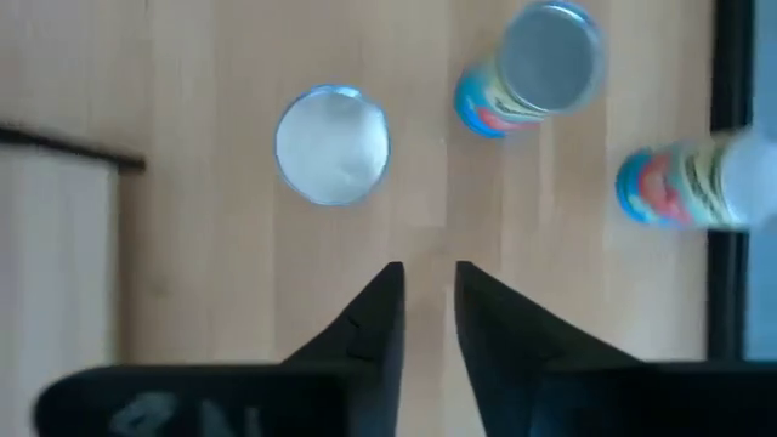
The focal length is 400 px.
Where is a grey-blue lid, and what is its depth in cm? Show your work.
Position in the image: (551, 54)
Opposite edges: (498, 57), (603, 57)
Span in the image = 603 - 498 = 105 px
Actual span ≈ 6.5 cm
Depth = focal length * actual span / span in the image = 400 * 6.5 / 105 = 24.8 cm
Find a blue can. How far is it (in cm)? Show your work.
Position in the image: (536, 79)
Opposite edges: (501, 44), (569, 112)
Span in the image = sqrt((569 - 501)^2 + (112 - 44)^2) = 96 px
Actual span ≈ 5.8 cm
Depth = focal length * actual span / span in the image = 400 * 5.8 / 96 = 24.2 cm
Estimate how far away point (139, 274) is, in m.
0.310
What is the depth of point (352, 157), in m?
0.229
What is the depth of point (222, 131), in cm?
31.4
